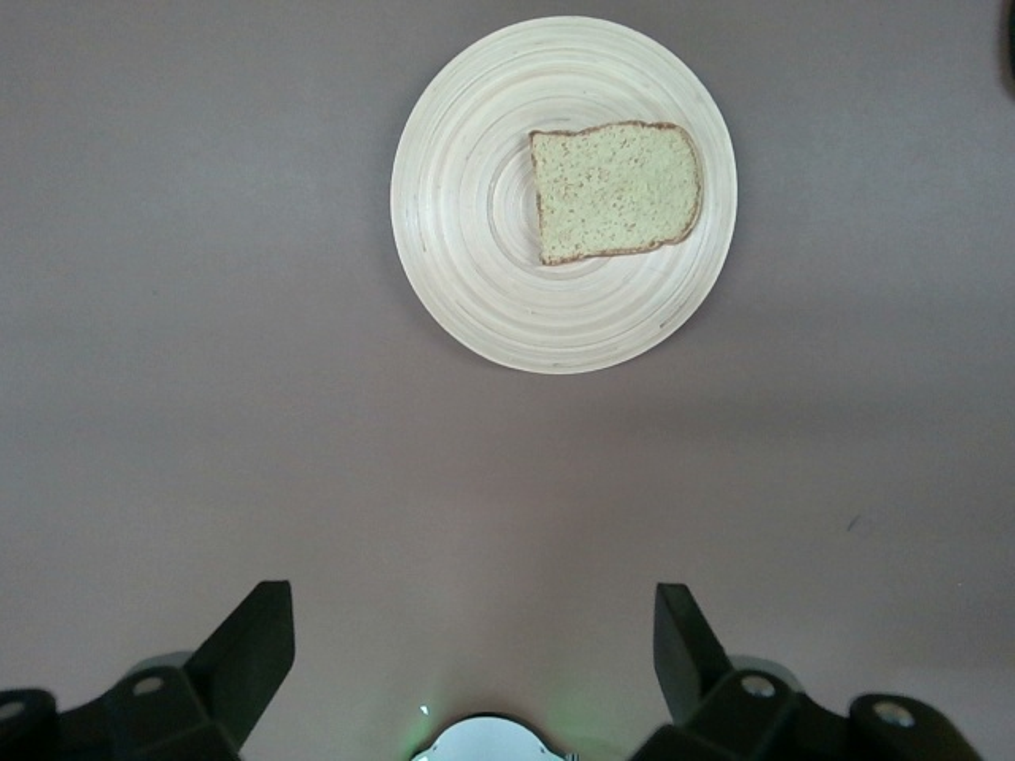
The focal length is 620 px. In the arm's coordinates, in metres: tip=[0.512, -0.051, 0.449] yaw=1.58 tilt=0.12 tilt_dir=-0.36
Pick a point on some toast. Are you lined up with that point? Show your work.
Toast: at (614, 191)
Spot straight below the gripper: (521, 363)
Offset right in the image ≈ 0.082 m
Offset up in the image ≈ 0.151 m
Image right, in the arm's axes = (cos(yaw), sin(yaw)) = (cos(1.58), sin(1.58)) = (-0.009, 1.000)
Image up, in the arm's axes = (-sin(yaw), cos(yaw)) = (-1.000, -0.009)
Move = offset right · image right + offset up · image up = 0.082 · (-0.009, 1.000) + 0.151 · (-1.000, -0.009) = (-0.152, 0.081) m
New position = tip + move = (0.512, -0.051) + (-0.152, 0.081) = (0.360, 0.030) m
Length of the move = √((-0.152)² + 0.081²) = 0.172 m
Lined up (within 0.02 m)? 0.172 ≥ 0.02, so no
